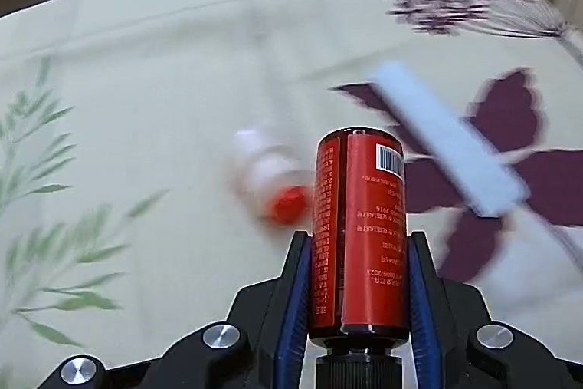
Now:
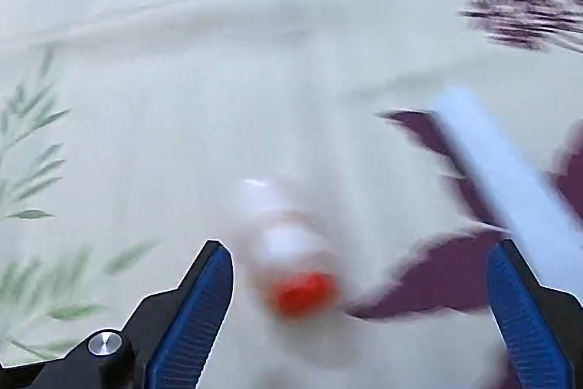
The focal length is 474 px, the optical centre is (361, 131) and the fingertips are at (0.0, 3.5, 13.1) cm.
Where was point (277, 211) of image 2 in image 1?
[267, 145]
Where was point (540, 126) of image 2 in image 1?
[457, 86]
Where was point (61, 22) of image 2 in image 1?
[51, 40]
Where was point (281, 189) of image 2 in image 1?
[266, 133]
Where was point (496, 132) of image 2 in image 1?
[423, 91]
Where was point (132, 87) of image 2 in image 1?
[125, 85]
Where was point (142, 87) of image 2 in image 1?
[134, 84]
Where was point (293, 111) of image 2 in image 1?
[263, 91]
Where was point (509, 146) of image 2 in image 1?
[434, 101]
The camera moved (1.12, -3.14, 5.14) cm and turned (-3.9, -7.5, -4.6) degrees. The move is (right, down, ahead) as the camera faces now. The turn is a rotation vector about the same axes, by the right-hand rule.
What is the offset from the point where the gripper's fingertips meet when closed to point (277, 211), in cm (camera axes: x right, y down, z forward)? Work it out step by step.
Same point in image 1: (267, 145)
Lens distortion: small
Without the rotation = (267, 145) rotated by (3.9, 7.5, 4.6) degrees = (331, 108)
Shift in y = 108 − 211 = -103 px
Pixels from centre = 108 − 131 = -23 px
Depth = (focal length × move down − pixels from centre × move ahead) / shift = (474 × (-3.14) − (-23) × 5.14) / (-103) = (-1488.36 − (-118.22)) / (-103) = -1370.14 / (-103) = 13.3 cm
Right of the camera = (x − centre x) × depth / focal length = (277 − 361) × 13.3 / 474 = -2.4 cm
Down from the camera = (y − centre y) × depth / focal length = (211 − 131) × 13.3 / 474 = 2.2 cm
Offset = (right, down, depth) − fingertips = (-2.4, 2.2, 13.3) − (0.0, 3.5, 13.1) = (-2.4, -1.3, 0.2) cm
Would closing now pinch that exact spot? maybe
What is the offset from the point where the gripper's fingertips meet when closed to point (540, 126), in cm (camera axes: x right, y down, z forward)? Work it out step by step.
Same point in image 1: (457, 86)
Lens distortion: small
Without the rotation = (457, 86) rotated by (3.9, 7.5, 4.6) degrees = (530, 62)
Shift in y = 62 − 126 = -64 px
Pixels from centre = 62 − 131 = -69 px
Depth = (focal length × move down − pixels from centre × move ahead) / shift = (474 × (-3.14) − (-69) × 5.14) / (-64) = (-1488.36 − (-354.66)) / (-64) = -1133.7 / (-64) = 17.7 cm
Right of the camera ≈ 7.1 cm
Down from the camera ≈ -0.2 cm
Offset = (right, down, depth) − fingertips = (7.1, -0.2, 17.7) − (0.0, 3.5, 13.1) = (7.1, -3.7, 4.6) cm
Would closing now pinch that exact spot? no
